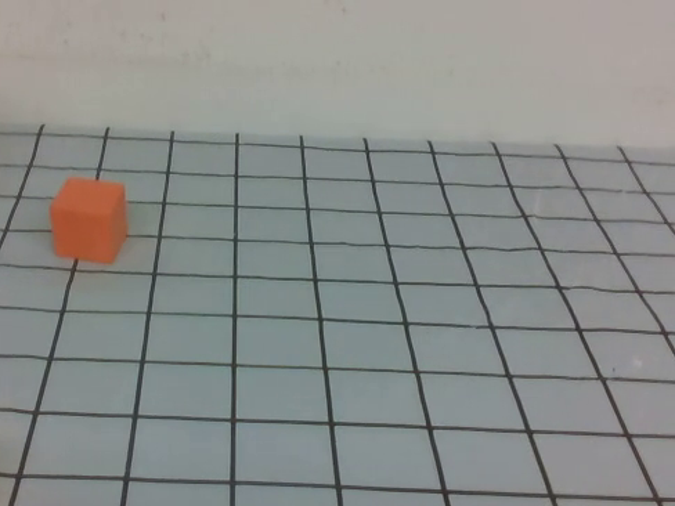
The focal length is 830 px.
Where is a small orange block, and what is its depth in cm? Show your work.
Location: (87, 210)
Opposite edges: (83, 258), (94, 180)
Size in pixels = √((94 - 83)² + (258 - 180)²) = 79 px
Actual size ≈ 4.5 cm
Depth = focal length · actual size / size in pixels = 830 · 4.5 / 79 = 47.3 cm
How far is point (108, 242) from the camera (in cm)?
47.0
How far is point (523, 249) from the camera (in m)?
0.516
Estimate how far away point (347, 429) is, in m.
0.396
